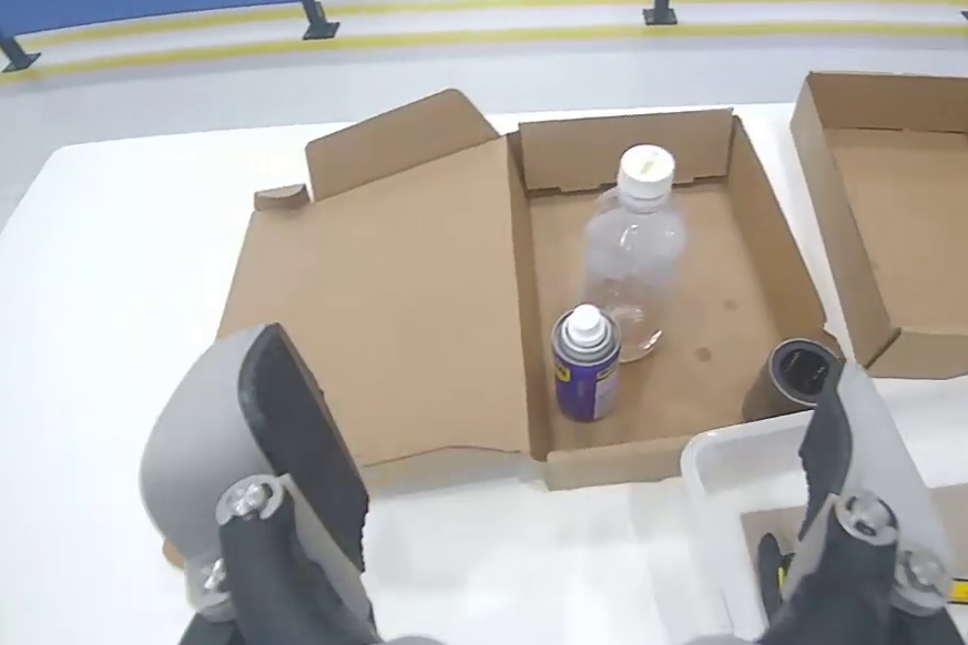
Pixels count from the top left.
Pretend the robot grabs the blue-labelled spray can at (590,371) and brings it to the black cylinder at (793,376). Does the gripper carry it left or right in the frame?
right
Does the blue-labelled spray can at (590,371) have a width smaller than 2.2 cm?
no
